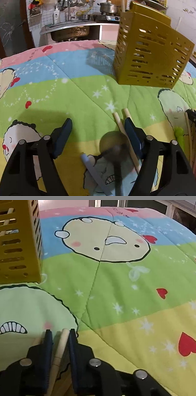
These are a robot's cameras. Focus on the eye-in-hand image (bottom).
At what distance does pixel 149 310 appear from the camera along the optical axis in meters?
0.148

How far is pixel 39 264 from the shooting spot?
0.497 ft

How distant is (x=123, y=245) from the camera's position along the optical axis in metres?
0.218

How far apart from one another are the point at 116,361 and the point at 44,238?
20.7 centimetres

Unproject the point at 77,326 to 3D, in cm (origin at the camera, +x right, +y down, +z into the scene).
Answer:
(-1.7, 2.5, 13.1)

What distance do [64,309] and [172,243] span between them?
0.784 feet

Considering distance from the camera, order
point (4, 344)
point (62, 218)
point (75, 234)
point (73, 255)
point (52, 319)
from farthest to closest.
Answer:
point (62, 218), point (75, 234), point (73, 255), point (52, 319), point (4, 344)

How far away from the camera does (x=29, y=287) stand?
0.151 metres

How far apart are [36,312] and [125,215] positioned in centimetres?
30.1

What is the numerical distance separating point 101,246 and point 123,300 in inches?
3.90

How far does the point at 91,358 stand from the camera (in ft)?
0.288

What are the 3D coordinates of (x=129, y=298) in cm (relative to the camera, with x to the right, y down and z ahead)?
(3.3, 0.1, 15.5)

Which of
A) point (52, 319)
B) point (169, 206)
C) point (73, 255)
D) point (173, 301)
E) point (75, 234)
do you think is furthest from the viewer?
point (169, 206)

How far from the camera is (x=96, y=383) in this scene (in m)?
0.069

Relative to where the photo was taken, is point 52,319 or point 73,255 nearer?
point 52,319

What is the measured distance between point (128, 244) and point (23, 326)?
0.622 ft

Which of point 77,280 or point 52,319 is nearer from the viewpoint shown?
point 52,319

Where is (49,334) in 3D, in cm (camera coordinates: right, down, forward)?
(-3.6, 2.8, 11.0)

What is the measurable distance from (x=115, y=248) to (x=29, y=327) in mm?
159

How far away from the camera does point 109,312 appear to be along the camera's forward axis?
0.470 ft

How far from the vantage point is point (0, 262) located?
13.1 centimetres

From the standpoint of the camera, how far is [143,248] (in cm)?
22.1

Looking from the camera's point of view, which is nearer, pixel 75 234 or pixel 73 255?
pixel 73 255
